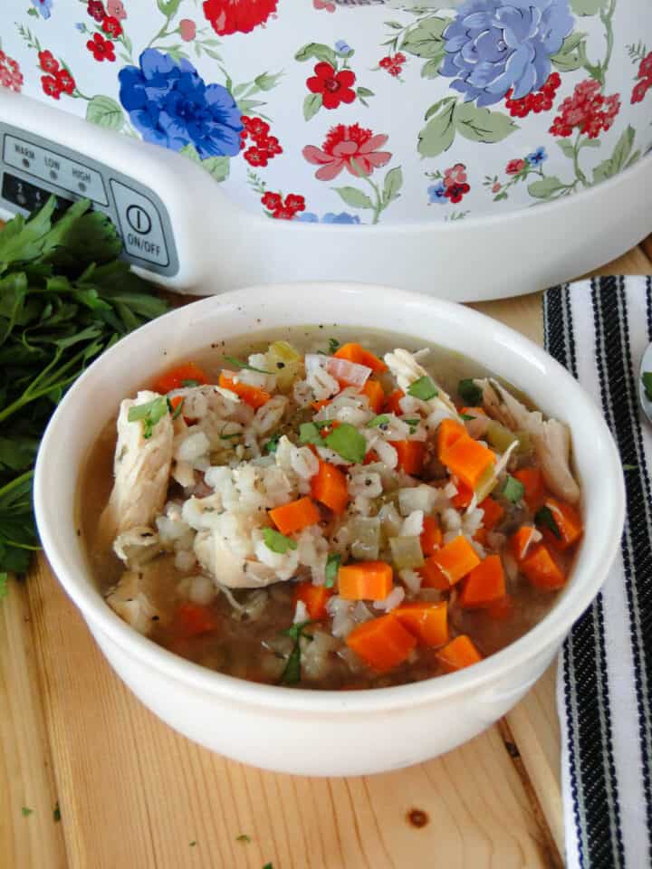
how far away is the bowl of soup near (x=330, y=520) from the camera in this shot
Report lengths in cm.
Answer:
35
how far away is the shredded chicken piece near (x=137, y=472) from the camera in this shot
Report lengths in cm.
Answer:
35
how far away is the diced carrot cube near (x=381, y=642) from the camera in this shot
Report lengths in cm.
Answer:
33
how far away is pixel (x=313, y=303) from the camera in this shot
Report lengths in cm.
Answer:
40
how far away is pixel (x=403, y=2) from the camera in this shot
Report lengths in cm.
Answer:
38
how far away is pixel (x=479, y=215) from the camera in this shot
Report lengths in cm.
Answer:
44
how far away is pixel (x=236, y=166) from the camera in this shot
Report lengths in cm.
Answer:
43
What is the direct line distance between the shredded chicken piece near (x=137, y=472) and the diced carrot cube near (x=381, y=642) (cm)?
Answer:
8
